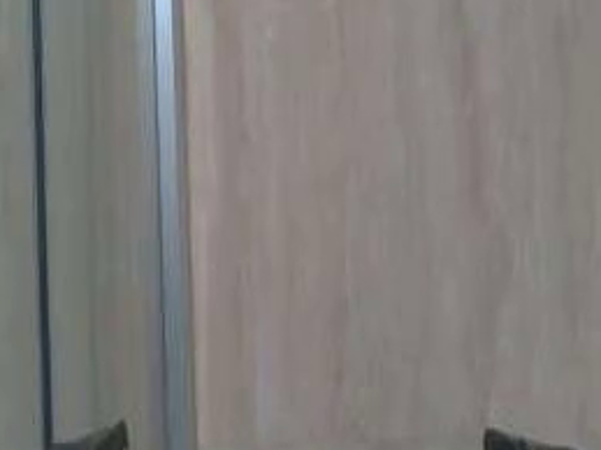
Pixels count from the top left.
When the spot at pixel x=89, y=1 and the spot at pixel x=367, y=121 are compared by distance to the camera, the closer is the spot at pixel x=89, y=1.
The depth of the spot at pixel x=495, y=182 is 36.5 inches.
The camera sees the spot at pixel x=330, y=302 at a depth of 36.3 inches.
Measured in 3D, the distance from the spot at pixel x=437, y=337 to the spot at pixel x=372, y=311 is 3.2 inches.
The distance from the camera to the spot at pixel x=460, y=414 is 35.8 inches.
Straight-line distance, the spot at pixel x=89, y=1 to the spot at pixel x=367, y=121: 13.9 inches.
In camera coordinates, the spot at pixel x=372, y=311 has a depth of 36.2 inches.
